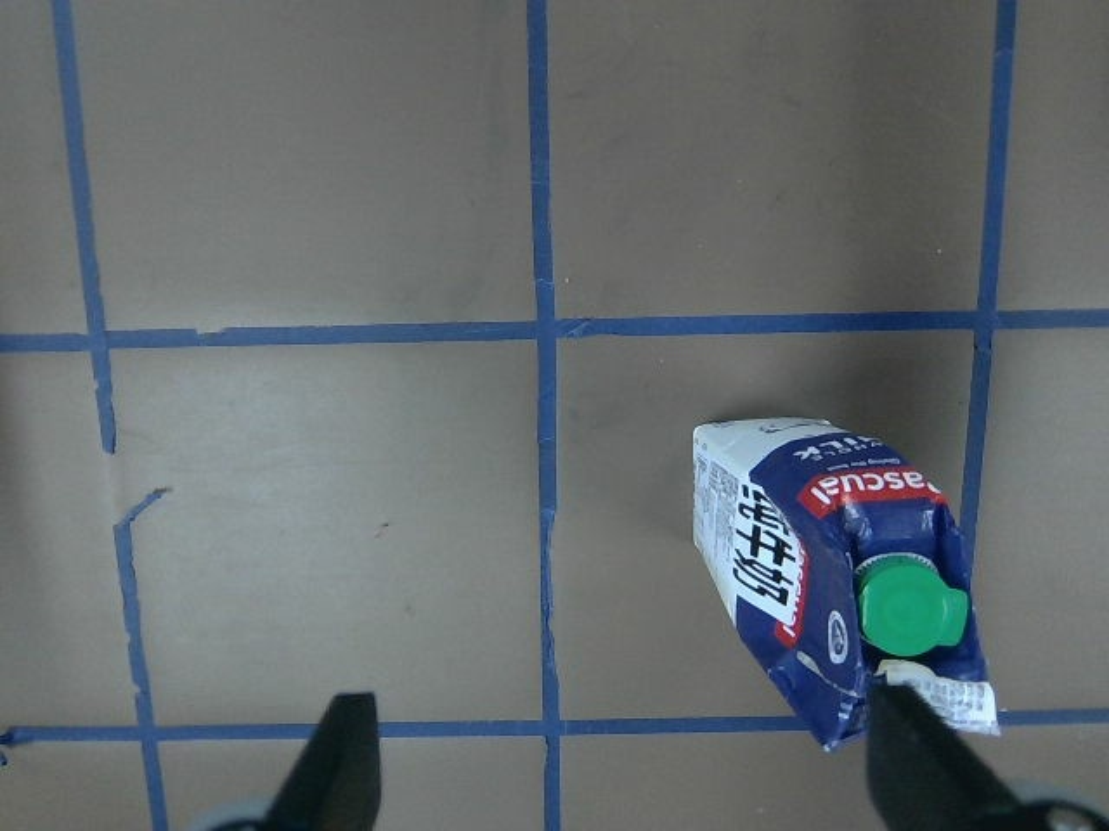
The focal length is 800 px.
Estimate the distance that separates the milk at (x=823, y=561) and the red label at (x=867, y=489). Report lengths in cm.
3.0 cm

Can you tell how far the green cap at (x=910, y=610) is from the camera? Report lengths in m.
Looks like 0.264 m.

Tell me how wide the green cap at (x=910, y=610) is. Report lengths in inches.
Approximately 1.4 in.

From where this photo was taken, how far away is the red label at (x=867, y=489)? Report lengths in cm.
28.4 cm or so.

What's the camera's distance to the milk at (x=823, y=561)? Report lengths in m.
Roughly 0.282 m from the viewpoint.

